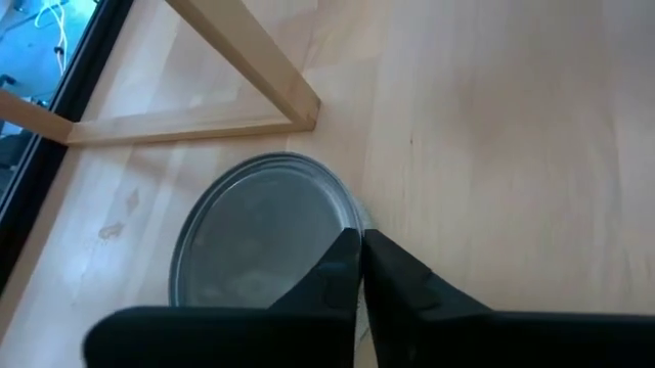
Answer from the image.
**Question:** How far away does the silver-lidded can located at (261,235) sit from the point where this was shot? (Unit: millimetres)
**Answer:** 128 millimetres.

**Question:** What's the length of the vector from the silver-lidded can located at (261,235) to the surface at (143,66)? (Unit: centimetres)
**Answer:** 22.9 centimetres.

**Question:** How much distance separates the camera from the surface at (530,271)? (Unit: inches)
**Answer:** 4.4 inches.

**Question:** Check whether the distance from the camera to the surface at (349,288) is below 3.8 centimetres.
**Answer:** No.

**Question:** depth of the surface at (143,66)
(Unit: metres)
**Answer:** 0.274 metres.

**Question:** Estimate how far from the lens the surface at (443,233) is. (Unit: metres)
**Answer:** 0.127 metres.

